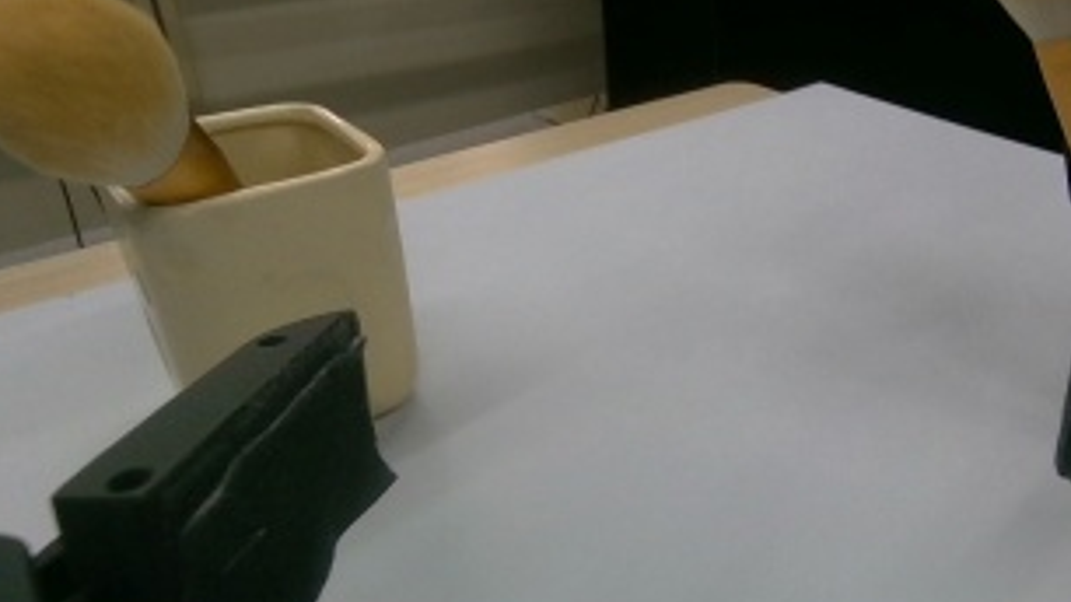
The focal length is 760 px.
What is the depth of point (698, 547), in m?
0.257
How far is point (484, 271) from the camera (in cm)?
40.9
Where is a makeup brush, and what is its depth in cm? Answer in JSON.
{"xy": [61, 64], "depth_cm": 17.2}
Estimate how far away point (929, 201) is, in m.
0.498
